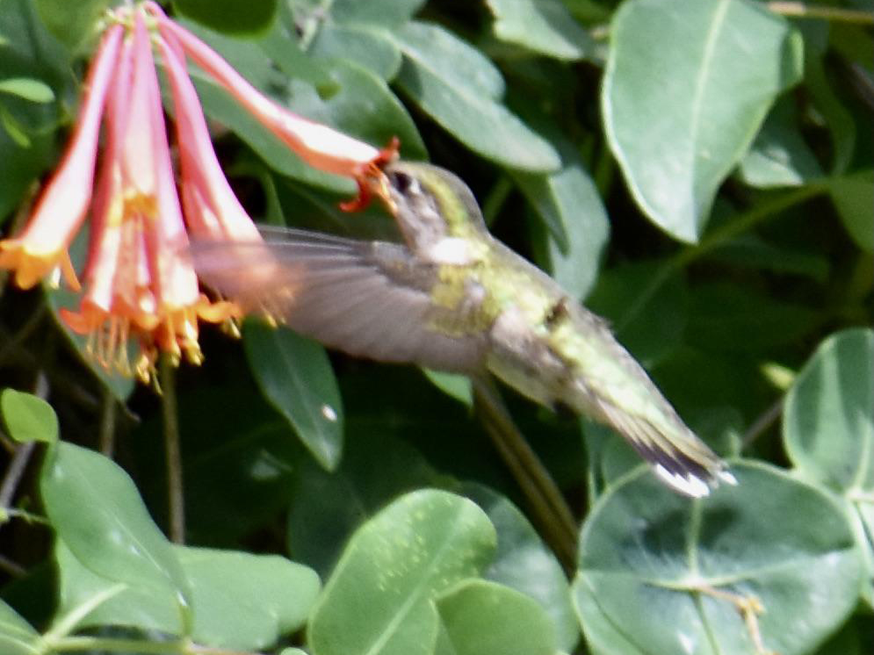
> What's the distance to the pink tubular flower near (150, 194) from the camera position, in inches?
12 in.
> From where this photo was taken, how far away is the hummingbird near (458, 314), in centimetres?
36 cm.
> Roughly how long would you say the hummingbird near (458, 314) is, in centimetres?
10 cm.
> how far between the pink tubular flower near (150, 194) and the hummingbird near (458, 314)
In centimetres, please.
7 cm.
